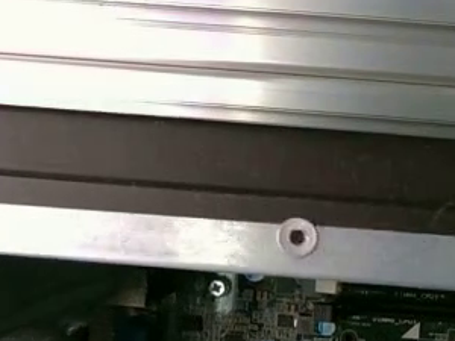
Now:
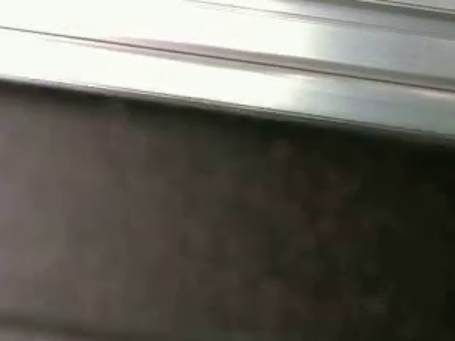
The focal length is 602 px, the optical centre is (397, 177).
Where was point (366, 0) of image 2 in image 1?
[418, 21]
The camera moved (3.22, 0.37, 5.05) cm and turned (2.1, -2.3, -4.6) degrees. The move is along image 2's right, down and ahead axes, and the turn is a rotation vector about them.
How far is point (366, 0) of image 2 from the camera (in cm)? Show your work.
In image 1: (418, 21)
Lens distortion: small
With the camera's turn undone = (418, 21) rotated by (-2.1, 2.3, 4.6) degrees = (453, 47)
Disparity in x = 453 − 366 = 87 px
Pixels from centre = 453 − 397 = 56 px
Depth = (focal length × move right − pixels from centre × move ahead) / disparity = (602 × 3.22 − 56 × 5.05) / 87 = (1938.44 − 282.8) / 87 = 1655.64 / 87 = 19.0 cm
